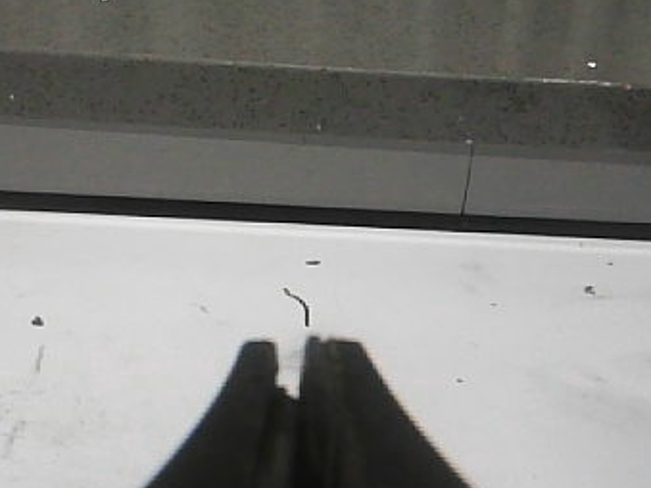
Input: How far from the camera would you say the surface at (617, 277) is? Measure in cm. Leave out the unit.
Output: 52.0
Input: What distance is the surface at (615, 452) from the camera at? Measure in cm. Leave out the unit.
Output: 39.5
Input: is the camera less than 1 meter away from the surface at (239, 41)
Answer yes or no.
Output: Yes
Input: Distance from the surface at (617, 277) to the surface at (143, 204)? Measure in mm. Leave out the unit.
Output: 271
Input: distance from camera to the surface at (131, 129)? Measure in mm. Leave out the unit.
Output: 523
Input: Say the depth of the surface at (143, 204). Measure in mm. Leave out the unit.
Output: 549
